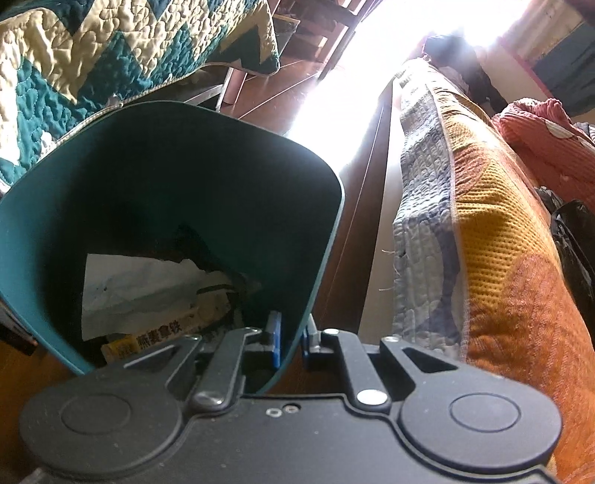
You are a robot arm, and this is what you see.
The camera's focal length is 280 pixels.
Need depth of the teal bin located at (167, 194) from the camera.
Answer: approx. 25.1 centimetres
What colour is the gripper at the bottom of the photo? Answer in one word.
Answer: Black
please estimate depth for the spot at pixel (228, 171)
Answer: approx. 22.9 centimetres
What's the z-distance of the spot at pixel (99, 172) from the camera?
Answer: approx. 18.9 centimetres
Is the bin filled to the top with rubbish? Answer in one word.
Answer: No
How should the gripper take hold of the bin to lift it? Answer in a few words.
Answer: Pinch its rim firmly
